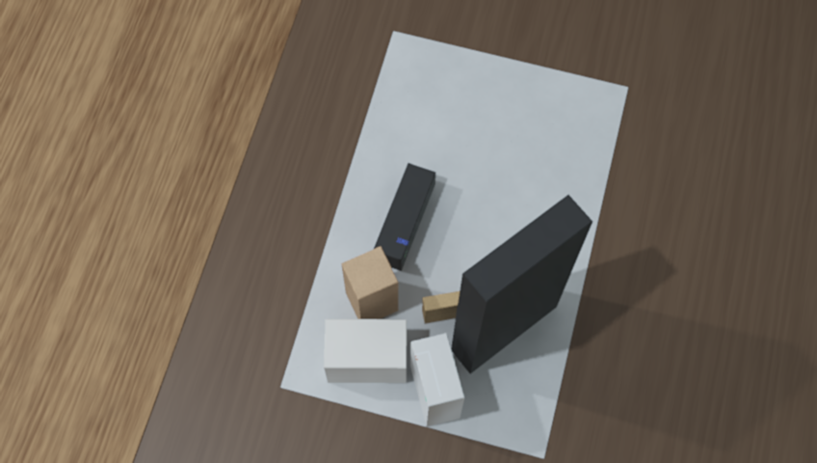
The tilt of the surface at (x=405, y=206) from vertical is 90 deg.
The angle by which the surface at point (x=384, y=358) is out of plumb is 90 deg.
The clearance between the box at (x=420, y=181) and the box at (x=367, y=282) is 1.3 cm.
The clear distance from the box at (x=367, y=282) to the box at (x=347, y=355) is 1.0 cm.
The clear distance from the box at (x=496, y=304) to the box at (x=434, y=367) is 1.1 cm.
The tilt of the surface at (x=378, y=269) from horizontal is 0 deg.
